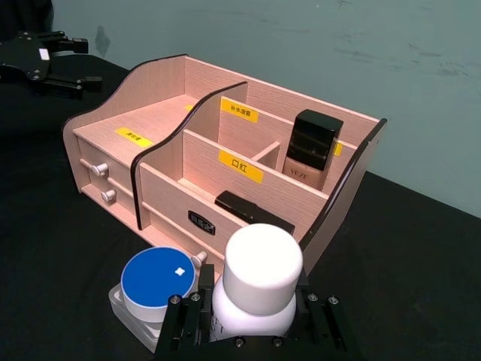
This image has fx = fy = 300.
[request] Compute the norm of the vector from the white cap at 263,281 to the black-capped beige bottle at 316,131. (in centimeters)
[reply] That's roughly 16.6 cm.
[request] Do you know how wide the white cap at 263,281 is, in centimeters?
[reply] Roughly 3.0 cm.
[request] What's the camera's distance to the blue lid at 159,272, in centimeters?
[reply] I'd say 22.4 cm.
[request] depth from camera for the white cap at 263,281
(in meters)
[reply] Around 0.113 m.
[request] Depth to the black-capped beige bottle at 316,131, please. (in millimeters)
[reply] 247 mm, roughly.
